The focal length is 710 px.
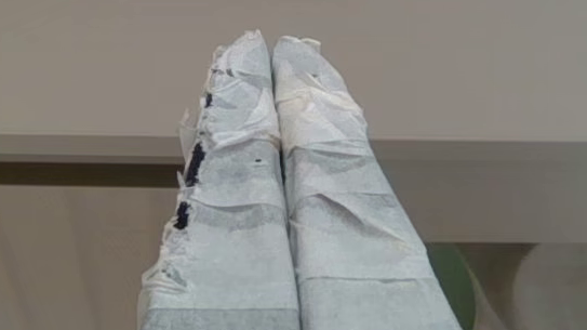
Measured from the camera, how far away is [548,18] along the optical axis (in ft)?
1.359

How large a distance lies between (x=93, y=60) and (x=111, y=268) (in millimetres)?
118

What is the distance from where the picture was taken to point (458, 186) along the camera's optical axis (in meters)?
0.371

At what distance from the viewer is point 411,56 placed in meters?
0.384

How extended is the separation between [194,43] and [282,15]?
0.055 metres

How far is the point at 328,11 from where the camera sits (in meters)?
0.400

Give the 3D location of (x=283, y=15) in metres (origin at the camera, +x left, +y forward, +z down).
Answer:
(0.006, 0.394, -0.084)

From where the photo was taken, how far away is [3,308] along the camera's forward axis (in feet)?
1.340

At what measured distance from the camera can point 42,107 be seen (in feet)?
1.104

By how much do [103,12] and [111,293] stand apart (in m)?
0.162

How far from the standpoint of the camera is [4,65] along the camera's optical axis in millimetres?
351

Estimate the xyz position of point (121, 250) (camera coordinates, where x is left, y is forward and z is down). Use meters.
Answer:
(0.094, 0.381, 0.047)

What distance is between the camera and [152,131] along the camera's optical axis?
0.335m

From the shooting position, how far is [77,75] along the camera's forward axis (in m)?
0.352

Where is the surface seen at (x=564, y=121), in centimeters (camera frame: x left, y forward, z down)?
(-13.4, 36.7, -2.2)
